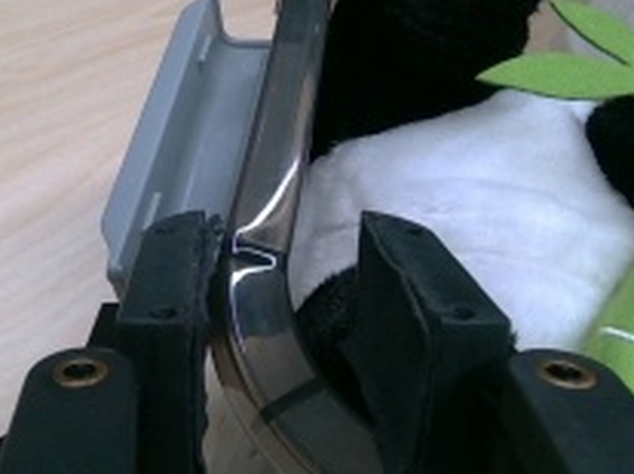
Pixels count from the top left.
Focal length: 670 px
In this image, the depth of pixel (145, 310) is roughly 0.075 meters.
In this image, the depth of pixel (151, 365) is roughly 0.073 meters.
In this image, the depth of pixel (194, 108) is roughly 0.150 meters.
In this image, the depth of pixel (378, 77) is roughly 0.171 meters.
In this image, the depth of pixel (13, 200) is roughly 0.244 meters.
In this image, the depth of pixel (246, 408) is roughly 0.087 meters.
